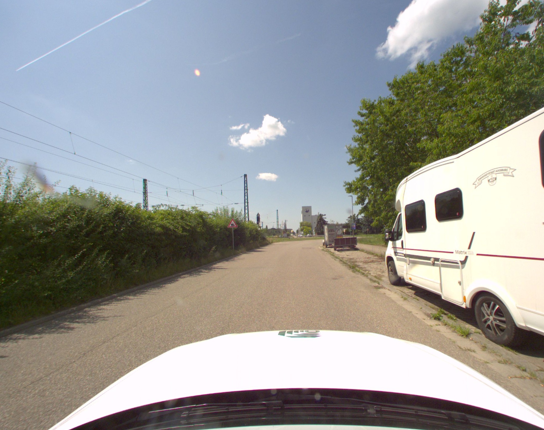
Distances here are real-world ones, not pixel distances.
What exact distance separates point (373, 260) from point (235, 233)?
1430 cm

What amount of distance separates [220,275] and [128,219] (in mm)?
3573

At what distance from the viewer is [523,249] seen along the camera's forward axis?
2.55 m

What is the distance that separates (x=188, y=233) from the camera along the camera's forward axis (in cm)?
1334

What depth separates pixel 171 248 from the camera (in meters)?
11.4

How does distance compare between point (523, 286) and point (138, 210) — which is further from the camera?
point (138, 210)

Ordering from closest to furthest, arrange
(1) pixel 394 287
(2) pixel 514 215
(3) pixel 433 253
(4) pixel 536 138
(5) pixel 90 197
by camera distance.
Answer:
(4) pixel 536 138 → (2) pixel 514 215 → (3) pixel 433 253 → (1) pixel 394 287 → (5) pixel 90 197

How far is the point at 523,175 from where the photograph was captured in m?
2.55

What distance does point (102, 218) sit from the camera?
775cm

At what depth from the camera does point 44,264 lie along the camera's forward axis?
623 cm

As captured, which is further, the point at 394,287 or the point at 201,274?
the point at 201,274

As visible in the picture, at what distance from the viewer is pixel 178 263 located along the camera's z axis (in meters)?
11.2

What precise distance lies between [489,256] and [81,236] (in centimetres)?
878

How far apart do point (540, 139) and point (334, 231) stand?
79.0ft

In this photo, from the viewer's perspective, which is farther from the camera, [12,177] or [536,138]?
[12,177]

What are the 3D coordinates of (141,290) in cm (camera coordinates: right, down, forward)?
(-366, 214, 749)

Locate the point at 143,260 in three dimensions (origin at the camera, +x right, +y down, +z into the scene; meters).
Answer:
(-4.62, 1.65, 9.62)

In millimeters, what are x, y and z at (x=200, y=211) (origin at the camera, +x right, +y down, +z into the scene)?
(-4255, -125, 16045)

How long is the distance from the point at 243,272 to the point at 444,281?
7538 mm

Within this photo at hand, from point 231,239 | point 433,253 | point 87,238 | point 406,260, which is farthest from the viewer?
point 231,239

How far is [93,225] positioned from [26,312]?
3131 millimetres

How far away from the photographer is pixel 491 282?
298 cm

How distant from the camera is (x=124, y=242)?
8588mm
